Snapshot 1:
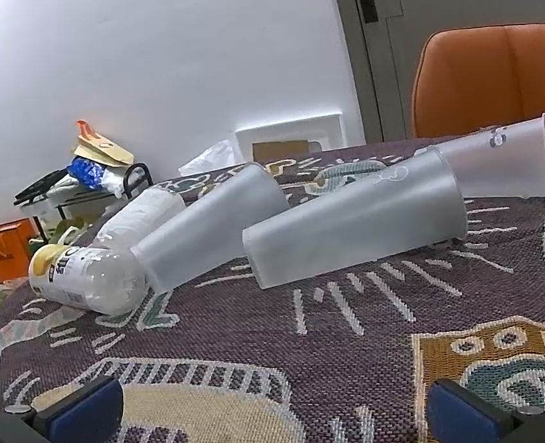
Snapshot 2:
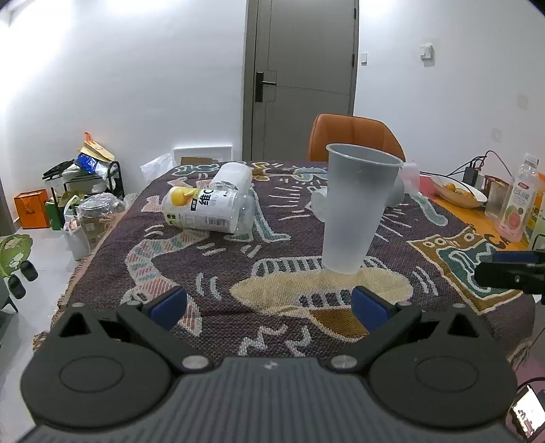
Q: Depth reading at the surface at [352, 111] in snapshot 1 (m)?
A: 1.90 metres.
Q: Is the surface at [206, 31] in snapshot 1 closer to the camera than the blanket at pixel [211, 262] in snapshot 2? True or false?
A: False.
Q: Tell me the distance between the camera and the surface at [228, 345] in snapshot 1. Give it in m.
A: 0.35 metres.
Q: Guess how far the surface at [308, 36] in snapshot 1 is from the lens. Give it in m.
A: 1.80 metres.
